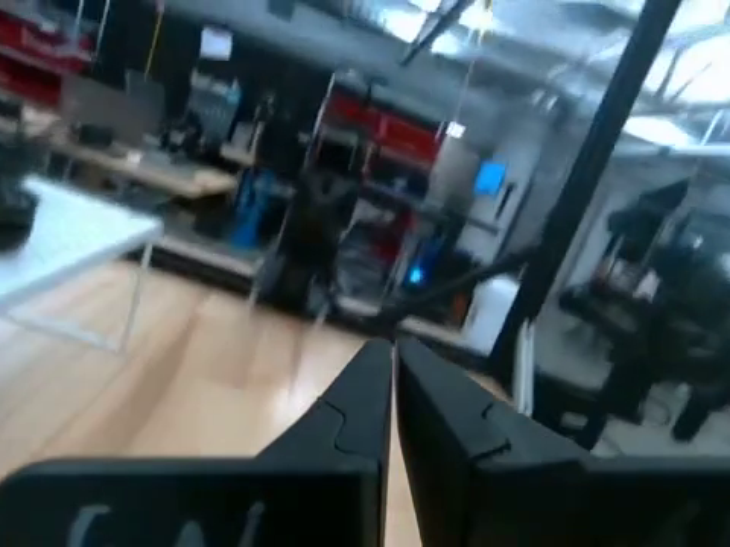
Operator: quick check: the surface at x=631, y=297 or the surface at x=490, y=407 closer to cam?
Robot: surface at x=490, y=407
Operator: quick check: the surface at x=333, y=442 or the surface at x=183, y=289 closer to cam?
Robot: surface at x=333, y=442
Operator: quick check: the surface at x=114, y=44 or the surface at x=475, y=426 closer to cam?
Robot: surface at x=475, y=426
Operator: What's the length of the vector from the surface at x=631, y=297 to the surface at x=180, y=67? In centimetres, please. Digits only.
Robot: 343.9
Operator: depth of the surface at x=180, y=67
In centimetres, please. Digits only.
Robot: 344.5
Operator: Between the surface at x=333, y=442 and the surface at x=490, y=407, what's the distance? In centimetres, please. Digits only.
Robot: 2.4
